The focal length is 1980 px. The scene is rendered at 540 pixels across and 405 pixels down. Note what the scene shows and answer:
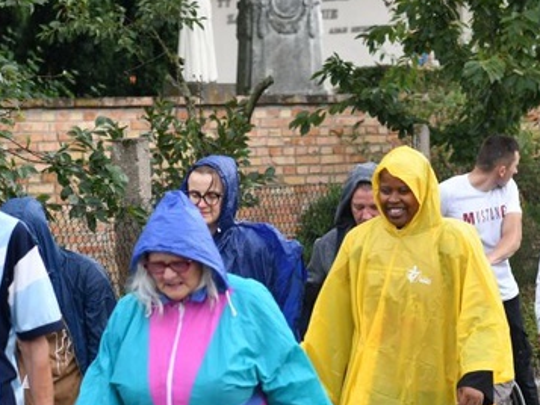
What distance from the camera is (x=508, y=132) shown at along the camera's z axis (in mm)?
14373

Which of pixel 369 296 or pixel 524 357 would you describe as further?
pixel 524 357

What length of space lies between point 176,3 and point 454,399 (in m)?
7.80

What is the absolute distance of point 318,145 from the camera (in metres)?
17.3

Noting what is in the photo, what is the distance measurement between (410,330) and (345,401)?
1.18ft

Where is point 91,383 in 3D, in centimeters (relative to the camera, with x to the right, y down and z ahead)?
(-54, 55, 601)

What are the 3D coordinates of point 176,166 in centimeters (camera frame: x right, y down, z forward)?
(-60, -23, 1283)

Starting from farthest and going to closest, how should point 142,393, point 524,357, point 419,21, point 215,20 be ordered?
point 215,20 > point 419,21 > point 524,357 > point 142,393

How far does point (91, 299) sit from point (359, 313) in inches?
38.5

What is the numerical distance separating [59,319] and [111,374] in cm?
39

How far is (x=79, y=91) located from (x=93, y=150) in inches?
506

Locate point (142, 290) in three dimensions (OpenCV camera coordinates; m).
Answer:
(-0.39, 0.27, 6.06)

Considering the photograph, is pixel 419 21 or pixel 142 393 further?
pixel 419 21

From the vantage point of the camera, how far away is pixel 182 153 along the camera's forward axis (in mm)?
12827

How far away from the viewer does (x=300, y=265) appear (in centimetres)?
828

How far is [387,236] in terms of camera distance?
23.8 ft

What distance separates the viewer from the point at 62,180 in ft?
32.9

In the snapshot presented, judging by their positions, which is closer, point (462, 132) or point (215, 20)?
point (462, 132)

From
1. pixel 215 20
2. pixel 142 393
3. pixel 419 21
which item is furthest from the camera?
pixel 215 20

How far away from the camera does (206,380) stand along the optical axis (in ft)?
19.4

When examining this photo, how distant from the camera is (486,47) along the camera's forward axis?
1405cm

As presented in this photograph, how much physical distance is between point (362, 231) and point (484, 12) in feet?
23.3

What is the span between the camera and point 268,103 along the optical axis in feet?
55.8
